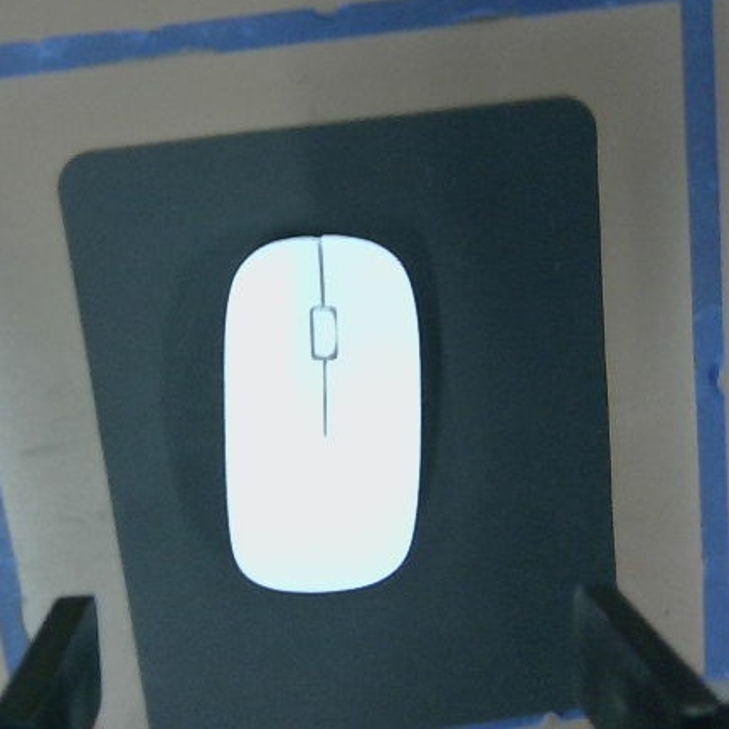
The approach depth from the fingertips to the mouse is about 0.082 meters.
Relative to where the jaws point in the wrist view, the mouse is 0.027 meters up.
